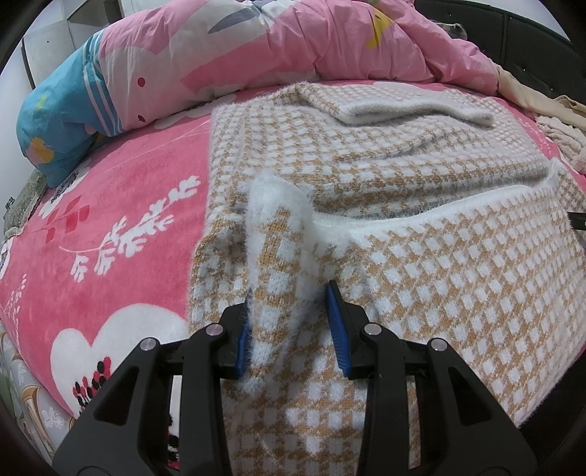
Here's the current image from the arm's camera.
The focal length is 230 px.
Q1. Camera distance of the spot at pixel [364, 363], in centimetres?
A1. About 6 centimetres from the camera.

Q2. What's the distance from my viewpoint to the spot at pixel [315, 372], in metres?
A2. 0.09 metres or so.

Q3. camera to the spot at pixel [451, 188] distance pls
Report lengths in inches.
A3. About 5 inches.

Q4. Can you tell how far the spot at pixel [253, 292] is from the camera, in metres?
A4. It's roughly 0.09 metres from the lens.

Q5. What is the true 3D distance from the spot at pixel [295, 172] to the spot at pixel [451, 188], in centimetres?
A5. Around 11 centimetres, point to point.

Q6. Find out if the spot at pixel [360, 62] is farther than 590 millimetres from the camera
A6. no

